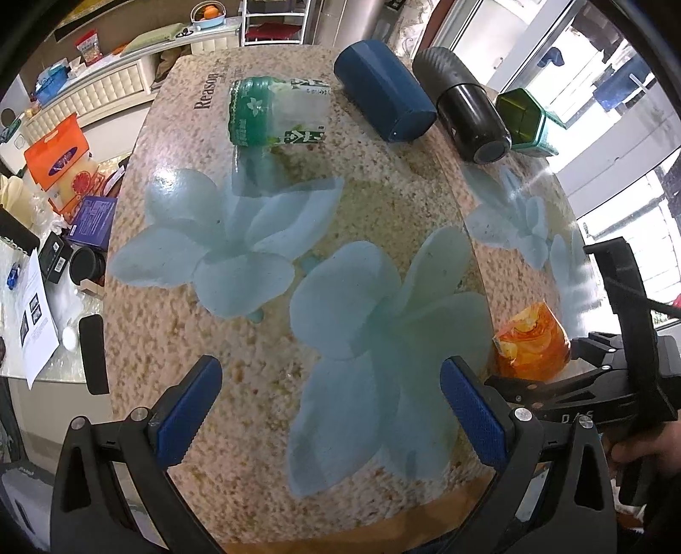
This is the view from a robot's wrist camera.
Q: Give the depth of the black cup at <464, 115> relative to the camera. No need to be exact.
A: 22 cm
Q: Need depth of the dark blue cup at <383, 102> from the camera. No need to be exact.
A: 21 cm
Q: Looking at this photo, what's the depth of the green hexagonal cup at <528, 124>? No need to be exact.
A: 25 cm
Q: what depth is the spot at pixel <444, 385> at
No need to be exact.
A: 11 cm
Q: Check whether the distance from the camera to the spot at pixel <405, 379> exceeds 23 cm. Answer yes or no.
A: No
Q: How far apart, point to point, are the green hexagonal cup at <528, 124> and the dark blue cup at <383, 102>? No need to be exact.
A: 24 cm
